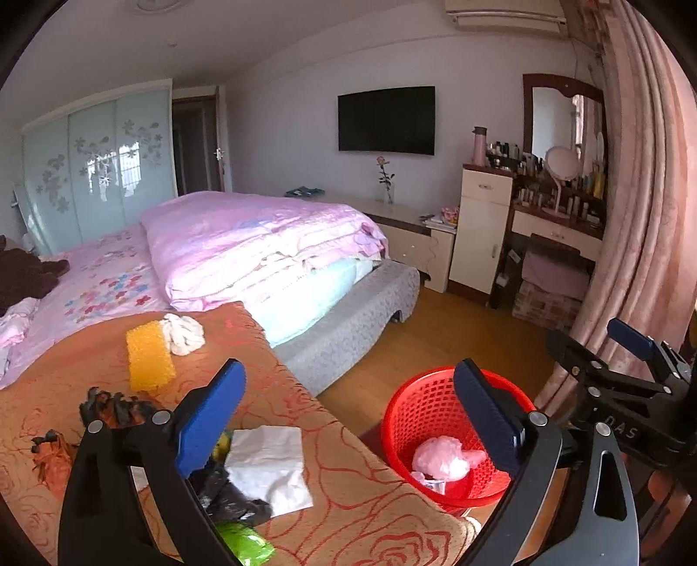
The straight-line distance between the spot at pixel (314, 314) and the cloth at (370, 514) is 0.77 m.
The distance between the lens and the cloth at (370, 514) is 0.15 m.
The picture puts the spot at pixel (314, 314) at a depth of 0.91 m.
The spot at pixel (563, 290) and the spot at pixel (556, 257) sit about 0.19 m from each other.
